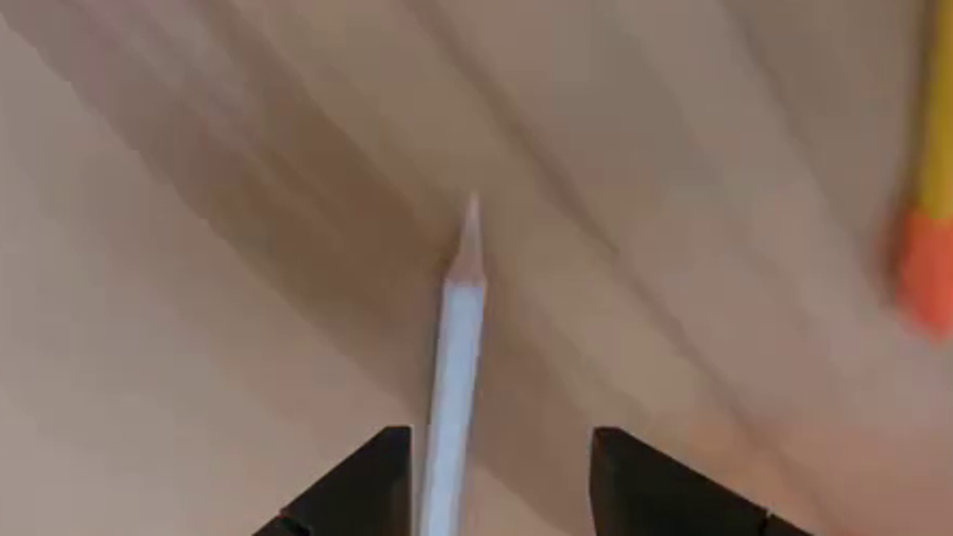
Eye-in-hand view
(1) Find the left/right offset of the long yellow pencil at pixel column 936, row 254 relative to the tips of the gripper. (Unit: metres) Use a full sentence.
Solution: Lining my fingers up with the long yellow pencil at pixel column 936, row 254 takes a sideways move of 0.082m to the right.
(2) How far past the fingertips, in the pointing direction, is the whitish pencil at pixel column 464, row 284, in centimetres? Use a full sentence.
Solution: The axial distance from the jaws to the whitish pencil at pixel column 464, row 284 is 2.7cm.
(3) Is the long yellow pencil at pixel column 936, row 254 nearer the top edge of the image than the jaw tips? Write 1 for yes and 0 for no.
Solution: 1.
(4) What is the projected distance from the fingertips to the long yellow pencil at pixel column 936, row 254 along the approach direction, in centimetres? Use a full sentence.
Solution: The remaining forward travel before the fingers are even with the long yellow pencil at pixel column 936, row 254 is 3.1cm.
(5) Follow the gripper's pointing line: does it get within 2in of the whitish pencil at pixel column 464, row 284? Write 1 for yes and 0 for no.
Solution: 1
